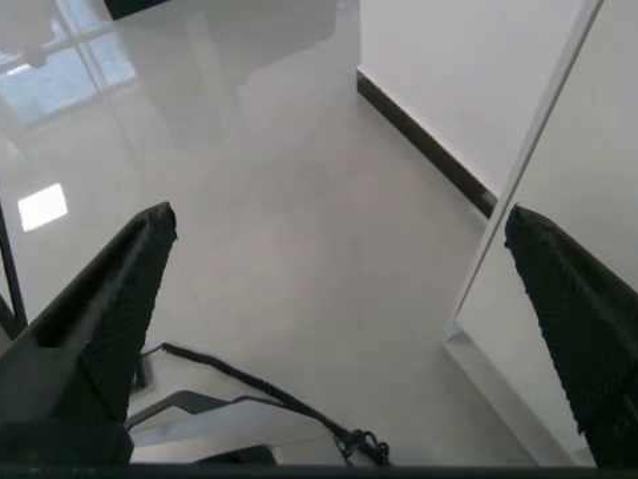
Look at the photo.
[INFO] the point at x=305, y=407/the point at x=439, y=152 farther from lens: The point at x=439, y=152.
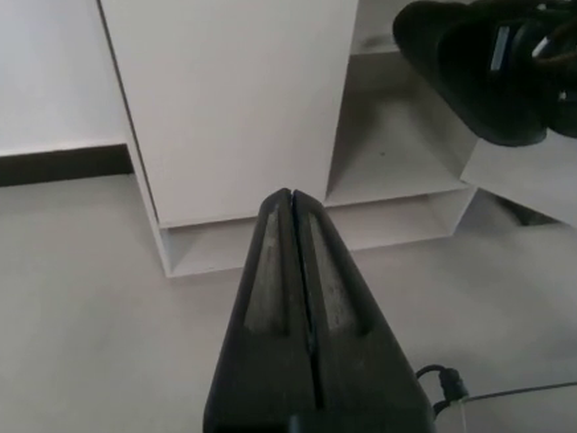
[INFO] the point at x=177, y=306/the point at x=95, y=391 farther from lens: The point at x=177, y=306.
